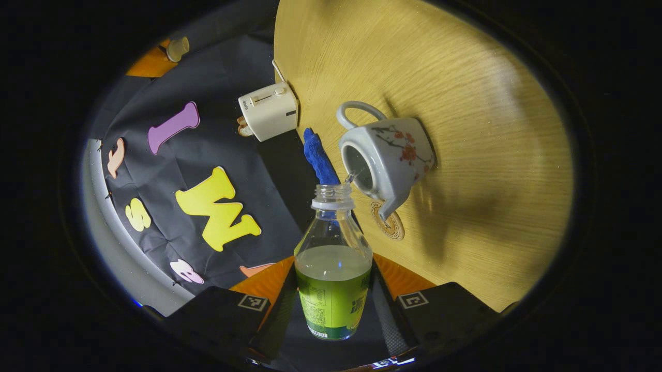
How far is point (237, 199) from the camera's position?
1.737 feet

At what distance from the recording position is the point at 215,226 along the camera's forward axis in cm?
51.3

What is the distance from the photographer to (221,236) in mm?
525

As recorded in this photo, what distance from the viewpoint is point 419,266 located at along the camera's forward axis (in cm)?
19.1

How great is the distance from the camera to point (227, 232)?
1.747ft

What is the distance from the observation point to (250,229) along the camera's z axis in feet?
1.830

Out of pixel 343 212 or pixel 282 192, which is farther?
pixel 282 192

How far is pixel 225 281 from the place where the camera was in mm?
564

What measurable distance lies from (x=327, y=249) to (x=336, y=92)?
0.678 feet

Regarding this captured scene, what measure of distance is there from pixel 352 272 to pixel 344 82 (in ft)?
0.689

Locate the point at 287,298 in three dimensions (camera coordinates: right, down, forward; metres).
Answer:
(-0.027, 0.080, 0.079)

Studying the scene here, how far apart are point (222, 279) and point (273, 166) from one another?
0.697m

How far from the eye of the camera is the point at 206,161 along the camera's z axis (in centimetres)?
47.0

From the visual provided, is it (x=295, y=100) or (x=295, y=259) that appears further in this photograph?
(x=295, y=100)

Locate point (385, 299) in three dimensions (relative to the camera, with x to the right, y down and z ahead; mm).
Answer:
(30, 70, 66)

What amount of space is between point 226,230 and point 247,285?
1.934 ft
